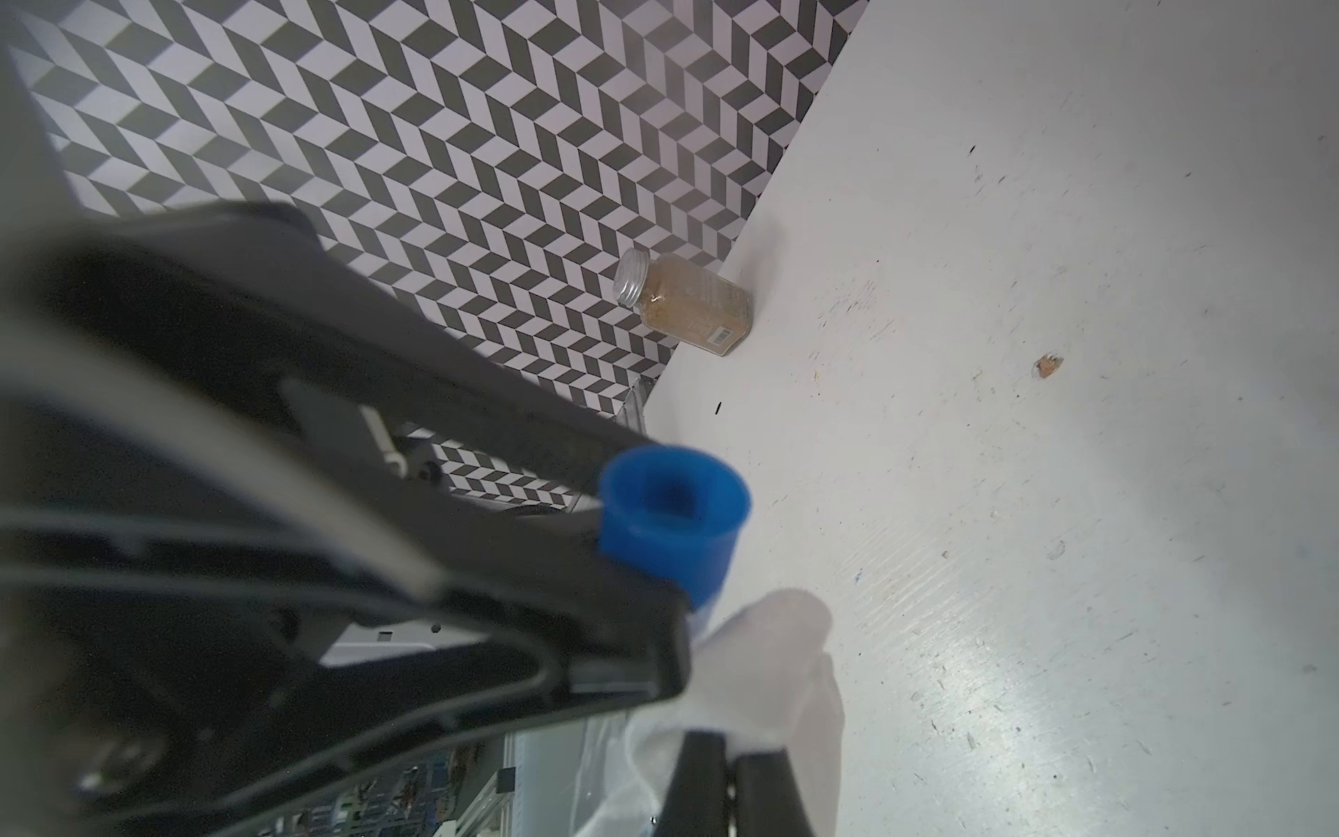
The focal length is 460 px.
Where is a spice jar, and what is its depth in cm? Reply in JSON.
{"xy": [685, 305], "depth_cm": 38.7}
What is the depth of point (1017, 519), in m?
0.204
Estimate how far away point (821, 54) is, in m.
0.430
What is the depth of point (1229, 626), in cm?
14.7
